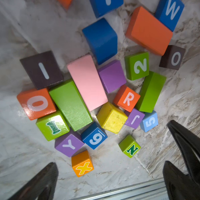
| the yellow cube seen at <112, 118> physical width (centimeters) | 4 |
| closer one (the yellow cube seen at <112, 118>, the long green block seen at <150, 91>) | yellow cube |
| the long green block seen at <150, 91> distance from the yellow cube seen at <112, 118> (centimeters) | 8 |
